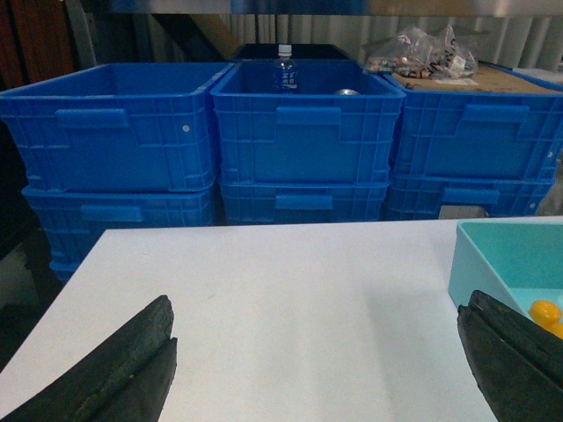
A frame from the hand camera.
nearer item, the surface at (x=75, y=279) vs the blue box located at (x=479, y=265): the blue box located at (x=479, y=265)
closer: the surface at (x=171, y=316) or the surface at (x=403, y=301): the surface at (x=171, y=316)
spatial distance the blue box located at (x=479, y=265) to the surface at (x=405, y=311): 4.3 in
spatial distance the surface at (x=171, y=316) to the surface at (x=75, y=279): 18.8 in
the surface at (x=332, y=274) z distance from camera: 19.9 in
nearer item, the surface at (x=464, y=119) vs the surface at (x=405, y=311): the surface at (x=405, y=311)
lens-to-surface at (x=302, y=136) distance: 23.5 in
